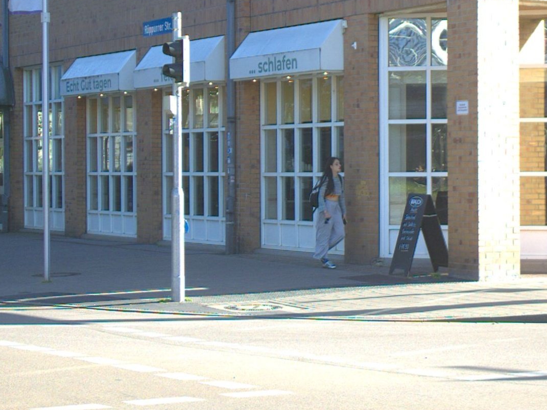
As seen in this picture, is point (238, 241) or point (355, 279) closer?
point (355, 279)

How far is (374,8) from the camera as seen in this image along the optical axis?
1047 inches

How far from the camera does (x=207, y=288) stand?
78.9 ft

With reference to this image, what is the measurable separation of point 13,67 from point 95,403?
95.3 feet

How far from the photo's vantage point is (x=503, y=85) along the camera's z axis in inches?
942

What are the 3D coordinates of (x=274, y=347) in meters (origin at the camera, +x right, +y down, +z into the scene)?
(0.01, 1.35, 16.60)

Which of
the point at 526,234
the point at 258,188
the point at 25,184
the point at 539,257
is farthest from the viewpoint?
the point at 25,184

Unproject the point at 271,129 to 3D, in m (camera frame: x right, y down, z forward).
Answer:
(-0.03, -1.28, 29.84)

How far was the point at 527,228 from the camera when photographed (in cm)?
2421

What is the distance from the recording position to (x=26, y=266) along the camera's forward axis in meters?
28.9

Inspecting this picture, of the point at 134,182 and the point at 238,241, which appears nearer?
the point at 238,241

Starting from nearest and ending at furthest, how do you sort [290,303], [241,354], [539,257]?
[241,354]
[290,303]
[539,257]

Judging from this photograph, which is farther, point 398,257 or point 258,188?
point 258,188

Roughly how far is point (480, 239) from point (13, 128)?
2005 cm

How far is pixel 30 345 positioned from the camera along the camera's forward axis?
16832 millimetres

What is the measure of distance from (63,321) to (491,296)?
555 cm

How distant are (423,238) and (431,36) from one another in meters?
3.38

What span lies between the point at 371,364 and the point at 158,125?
19.1 m

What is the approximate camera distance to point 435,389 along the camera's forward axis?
12923mm

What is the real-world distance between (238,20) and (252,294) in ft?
27.7

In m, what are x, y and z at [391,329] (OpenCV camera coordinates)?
(1.29, 1.34, 19.09)

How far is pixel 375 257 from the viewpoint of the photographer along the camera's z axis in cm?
2674

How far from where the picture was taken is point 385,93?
86.6ft
